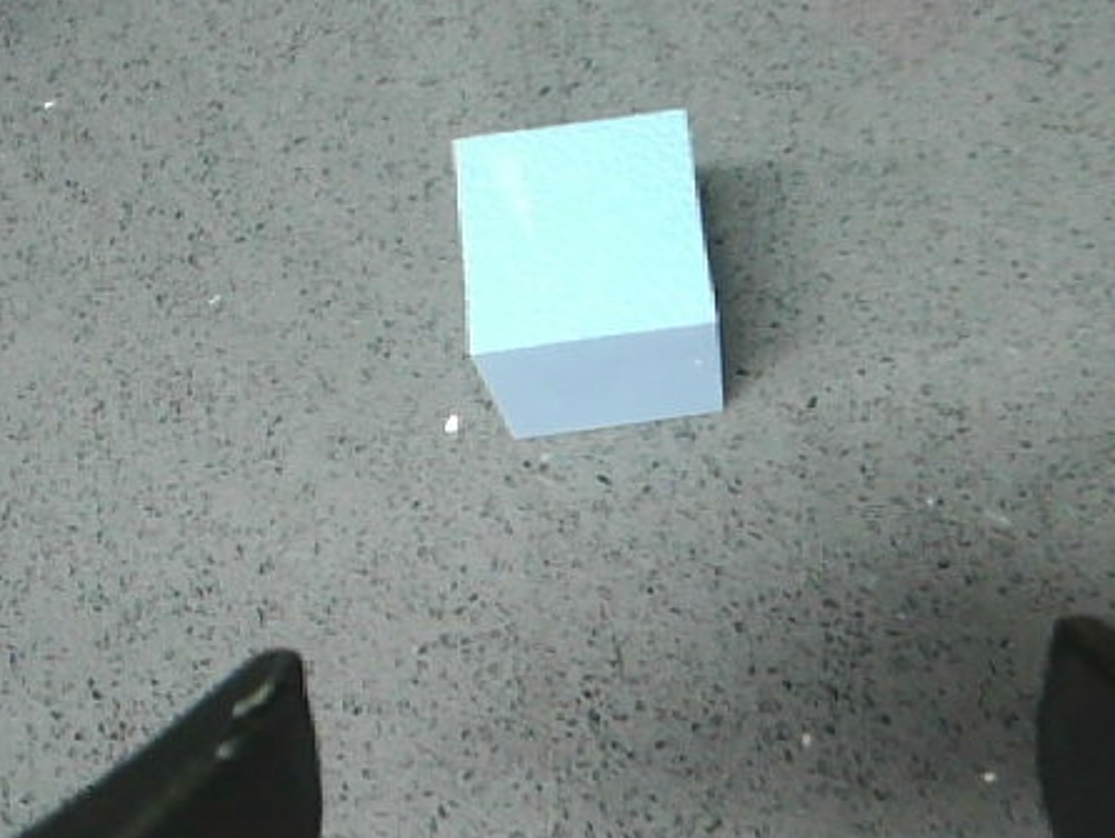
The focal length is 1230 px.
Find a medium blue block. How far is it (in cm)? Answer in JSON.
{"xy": [588, 288], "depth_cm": 29.5}
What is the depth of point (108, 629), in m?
0.34
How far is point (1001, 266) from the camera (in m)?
0.35
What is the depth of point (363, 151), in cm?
38.5
